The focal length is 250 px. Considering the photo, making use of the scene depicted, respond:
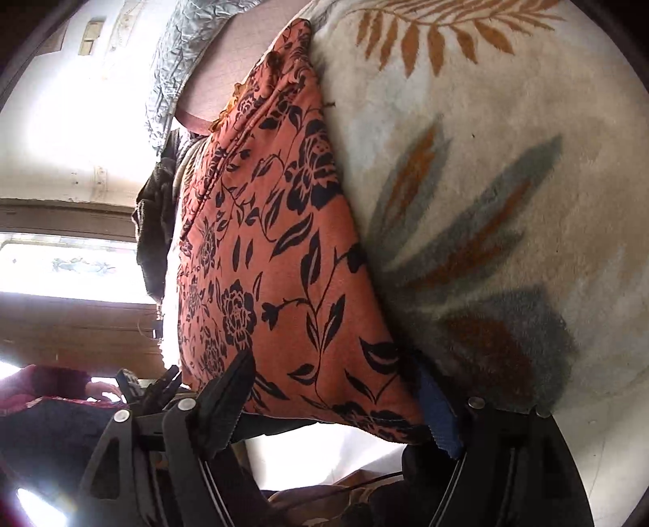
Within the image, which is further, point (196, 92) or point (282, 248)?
point (196, 92)

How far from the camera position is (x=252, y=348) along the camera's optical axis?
0.20m

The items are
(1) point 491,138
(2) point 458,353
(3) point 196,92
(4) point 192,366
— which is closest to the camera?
(1) point 491,138

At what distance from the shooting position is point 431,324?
0.334 ft

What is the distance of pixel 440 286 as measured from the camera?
0.315 ft

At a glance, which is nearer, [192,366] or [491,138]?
[491,138]

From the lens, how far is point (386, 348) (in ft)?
0.35

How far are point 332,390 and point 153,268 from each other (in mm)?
942

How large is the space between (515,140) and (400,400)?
0.12m

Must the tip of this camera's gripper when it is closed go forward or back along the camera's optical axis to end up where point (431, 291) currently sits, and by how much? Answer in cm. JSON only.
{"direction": "back", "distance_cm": 3.0}

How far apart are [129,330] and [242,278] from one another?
138.5cm

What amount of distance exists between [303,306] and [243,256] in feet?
0.34

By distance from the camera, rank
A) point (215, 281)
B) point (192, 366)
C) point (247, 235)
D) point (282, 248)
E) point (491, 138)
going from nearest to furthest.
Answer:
point (491, 138), point (282, 248), point (247, 235), point (215, 281), point (192, 366)

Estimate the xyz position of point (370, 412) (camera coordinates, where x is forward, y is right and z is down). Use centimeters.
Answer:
(11.2, 2.1, 6.4)

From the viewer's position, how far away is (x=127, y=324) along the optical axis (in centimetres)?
106.2

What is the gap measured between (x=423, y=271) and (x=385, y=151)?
0.06 meters

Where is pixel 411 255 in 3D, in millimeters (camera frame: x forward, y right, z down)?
(104, 36, -13)

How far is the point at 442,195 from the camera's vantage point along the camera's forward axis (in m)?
0.09

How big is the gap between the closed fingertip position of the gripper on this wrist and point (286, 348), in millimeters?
45

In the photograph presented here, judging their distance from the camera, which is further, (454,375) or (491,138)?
(454,375)

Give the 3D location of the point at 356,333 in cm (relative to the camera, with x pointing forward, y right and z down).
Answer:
(11.7, 1.3, 2.3)

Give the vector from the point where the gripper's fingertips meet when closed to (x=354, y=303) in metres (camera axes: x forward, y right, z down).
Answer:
(-0.010, 0.011, -0.028)

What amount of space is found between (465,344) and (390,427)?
0.06 metres

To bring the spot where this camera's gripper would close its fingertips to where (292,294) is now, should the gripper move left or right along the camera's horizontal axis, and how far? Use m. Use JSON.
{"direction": "left", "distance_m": 0.024}

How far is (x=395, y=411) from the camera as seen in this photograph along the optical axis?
102mm

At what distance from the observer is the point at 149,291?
0.78m

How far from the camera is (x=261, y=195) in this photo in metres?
0.21
